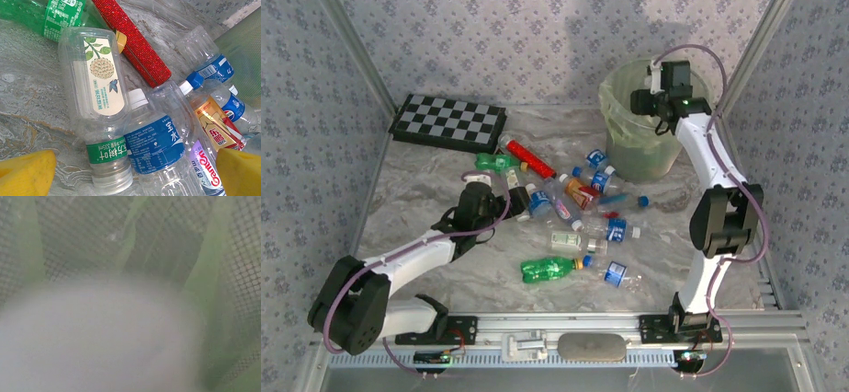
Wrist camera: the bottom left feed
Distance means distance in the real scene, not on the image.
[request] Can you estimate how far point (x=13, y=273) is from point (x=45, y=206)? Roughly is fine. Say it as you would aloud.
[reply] thirty-two millimetres
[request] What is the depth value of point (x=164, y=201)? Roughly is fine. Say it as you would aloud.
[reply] one hundred forty-four millimetres
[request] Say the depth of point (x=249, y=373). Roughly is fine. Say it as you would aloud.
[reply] two hundred fifteen millimetres
